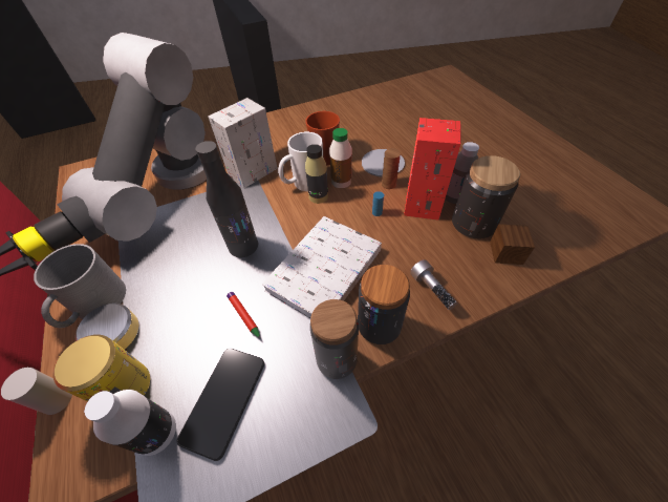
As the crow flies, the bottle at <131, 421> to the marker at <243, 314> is 21.8 centimeters.
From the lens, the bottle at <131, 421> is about 39.8 centimeters away.
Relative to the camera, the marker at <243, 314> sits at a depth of 57.9 centimeters.
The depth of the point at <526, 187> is 76.9 centimeters.
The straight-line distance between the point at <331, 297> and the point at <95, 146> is 251.5 centimeters.
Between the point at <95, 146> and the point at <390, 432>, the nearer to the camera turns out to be the point at <390, 432>.
